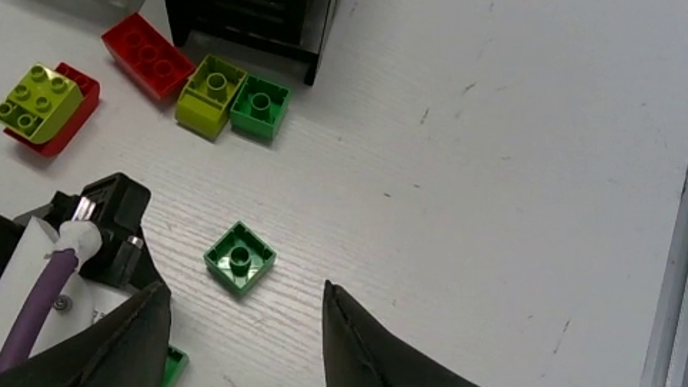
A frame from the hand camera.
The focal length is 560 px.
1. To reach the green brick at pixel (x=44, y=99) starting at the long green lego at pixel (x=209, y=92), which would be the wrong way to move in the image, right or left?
right
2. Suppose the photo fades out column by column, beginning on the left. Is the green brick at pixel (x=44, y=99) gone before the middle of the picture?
yes
